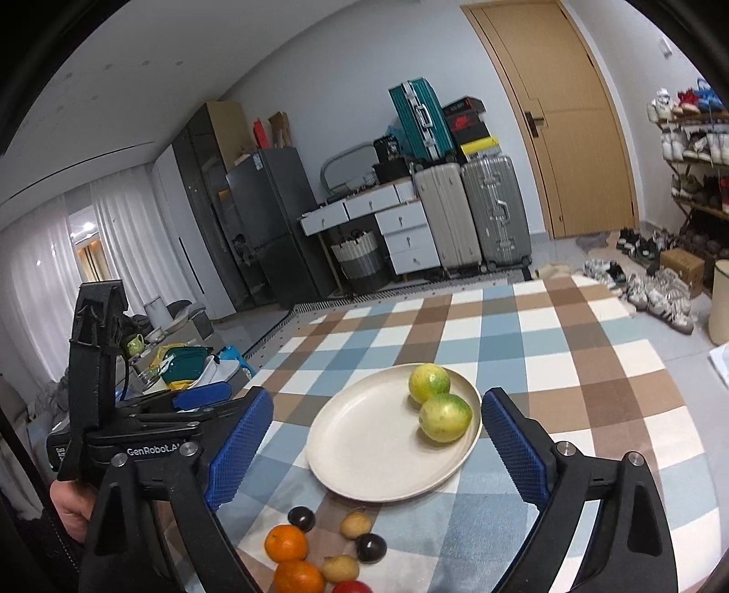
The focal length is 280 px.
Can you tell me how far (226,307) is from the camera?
144.50 inches

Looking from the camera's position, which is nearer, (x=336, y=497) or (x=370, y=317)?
(x=336, y=497)

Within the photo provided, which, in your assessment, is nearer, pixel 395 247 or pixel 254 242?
pixel 395 247

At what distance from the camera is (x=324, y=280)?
9.166 ft

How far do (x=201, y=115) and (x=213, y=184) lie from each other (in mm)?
1003

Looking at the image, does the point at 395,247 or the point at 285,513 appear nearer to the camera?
the point at 285,513

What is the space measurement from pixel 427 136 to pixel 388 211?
2.174 ft

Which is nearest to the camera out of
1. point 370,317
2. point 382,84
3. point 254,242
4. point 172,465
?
point 172,465

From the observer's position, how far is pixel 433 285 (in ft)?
6.75

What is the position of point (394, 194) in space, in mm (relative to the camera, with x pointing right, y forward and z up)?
(126, 1969, 912)

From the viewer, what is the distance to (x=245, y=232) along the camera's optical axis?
275.0 cm

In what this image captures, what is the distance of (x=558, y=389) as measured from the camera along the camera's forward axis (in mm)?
282

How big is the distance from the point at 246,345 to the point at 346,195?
1.60 metres

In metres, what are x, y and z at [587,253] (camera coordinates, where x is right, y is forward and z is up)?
(1.654, 1.712, 0.488)

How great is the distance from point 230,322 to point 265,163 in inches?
84.89

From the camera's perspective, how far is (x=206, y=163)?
267.4 centimetres

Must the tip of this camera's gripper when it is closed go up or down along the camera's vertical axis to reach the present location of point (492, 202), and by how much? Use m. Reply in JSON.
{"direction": "up", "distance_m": 0.813}

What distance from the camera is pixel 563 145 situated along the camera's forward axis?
1776mm

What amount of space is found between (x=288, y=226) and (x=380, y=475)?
8.431 feet

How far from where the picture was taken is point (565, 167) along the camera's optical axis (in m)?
1.88

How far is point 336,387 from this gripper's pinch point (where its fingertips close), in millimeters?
338

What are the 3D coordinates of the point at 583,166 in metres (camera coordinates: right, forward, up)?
(1.916, 1.798, 1.387)

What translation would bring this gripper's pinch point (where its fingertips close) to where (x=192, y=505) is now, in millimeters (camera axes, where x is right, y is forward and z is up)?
(-50, -81, -13)

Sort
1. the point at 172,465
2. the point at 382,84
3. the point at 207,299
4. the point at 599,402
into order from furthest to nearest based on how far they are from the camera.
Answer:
the point at 207,299, the point at 382,84, the point at 599,402, the point at 172,465

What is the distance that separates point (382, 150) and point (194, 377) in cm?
194.2

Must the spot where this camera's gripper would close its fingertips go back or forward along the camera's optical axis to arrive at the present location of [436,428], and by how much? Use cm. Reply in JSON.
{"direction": "forward", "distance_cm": 12.7}

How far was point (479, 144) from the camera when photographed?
166.2cm
